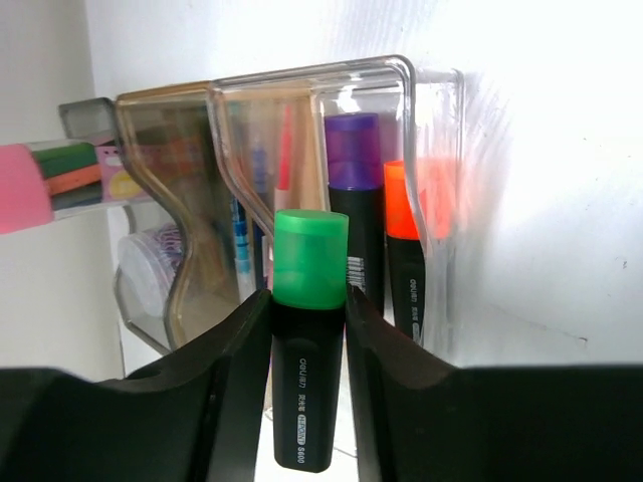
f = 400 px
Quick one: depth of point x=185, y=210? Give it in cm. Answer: About 23.6 cm
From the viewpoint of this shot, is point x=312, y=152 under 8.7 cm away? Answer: No
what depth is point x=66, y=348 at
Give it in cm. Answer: About 47.1 cm
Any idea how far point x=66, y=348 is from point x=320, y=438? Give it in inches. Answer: About 17.5 in
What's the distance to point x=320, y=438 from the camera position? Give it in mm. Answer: About 154 mm
